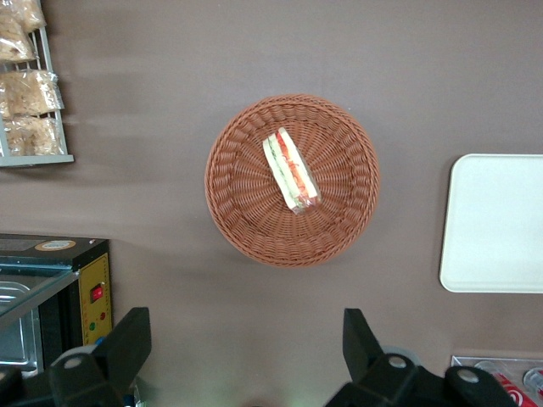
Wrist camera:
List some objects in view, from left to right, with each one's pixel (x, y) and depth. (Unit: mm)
1. bagged bread: [30, 91]; 541 mm
2. gray wire rack: [39, 39]; 557 mm
3. bagged bread: [41, 136]; 551 mm
4. black yellow toaster oven: [55, 298]; 512 mm
5. brown wicker basket: [244, 201]; 602 mm
6. wrapped sandwich: [294, 179]; 496 mm
7. white rectangular tray: [493, 236]; 617 mm
8. clear plastic bin: [516, 368]; 667 mm

